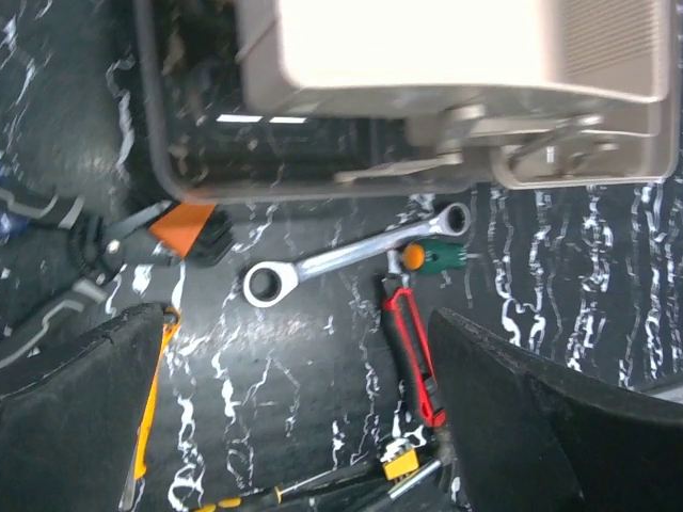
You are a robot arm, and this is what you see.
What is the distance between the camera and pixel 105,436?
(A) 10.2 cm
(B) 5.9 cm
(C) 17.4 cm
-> (A)
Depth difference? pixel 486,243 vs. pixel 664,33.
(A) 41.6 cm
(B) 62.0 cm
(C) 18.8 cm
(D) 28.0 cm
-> (D)
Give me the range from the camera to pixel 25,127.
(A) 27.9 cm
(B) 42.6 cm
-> (A)
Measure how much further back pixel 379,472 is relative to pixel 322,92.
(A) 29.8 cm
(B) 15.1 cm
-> (A)
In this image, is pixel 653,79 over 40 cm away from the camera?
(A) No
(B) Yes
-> (A)
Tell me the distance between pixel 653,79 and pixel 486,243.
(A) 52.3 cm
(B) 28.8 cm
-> (B)
